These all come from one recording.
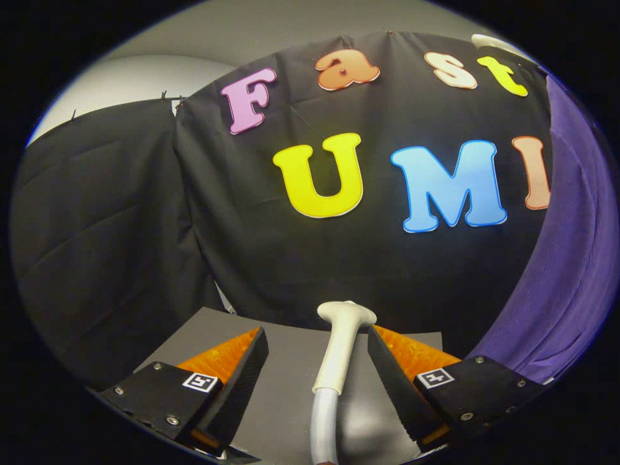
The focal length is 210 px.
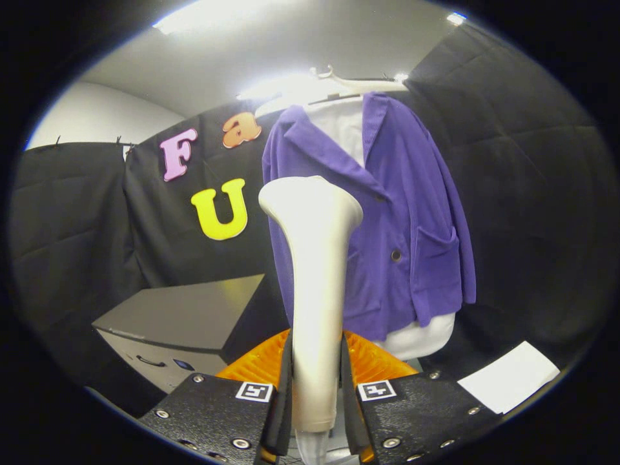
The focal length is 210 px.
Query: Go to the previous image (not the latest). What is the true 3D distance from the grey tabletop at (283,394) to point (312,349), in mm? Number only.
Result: 102
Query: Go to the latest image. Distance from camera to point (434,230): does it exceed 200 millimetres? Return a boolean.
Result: True
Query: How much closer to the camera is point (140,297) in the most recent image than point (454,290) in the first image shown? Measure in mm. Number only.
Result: 83
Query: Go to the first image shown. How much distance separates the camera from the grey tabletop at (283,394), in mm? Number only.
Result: 208
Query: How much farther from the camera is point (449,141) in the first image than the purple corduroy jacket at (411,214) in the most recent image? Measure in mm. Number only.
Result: 135
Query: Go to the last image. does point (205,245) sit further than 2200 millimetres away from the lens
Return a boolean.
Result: False
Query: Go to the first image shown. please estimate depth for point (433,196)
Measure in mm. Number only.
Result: 557
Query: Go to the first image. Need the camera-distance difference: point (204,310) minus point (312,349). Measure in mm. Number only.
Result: 173
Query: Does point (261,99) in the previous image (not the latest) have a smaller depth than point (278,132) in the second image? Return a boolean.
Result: False
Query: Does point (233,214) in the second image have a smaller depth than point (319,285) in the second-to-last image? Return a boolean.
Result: False
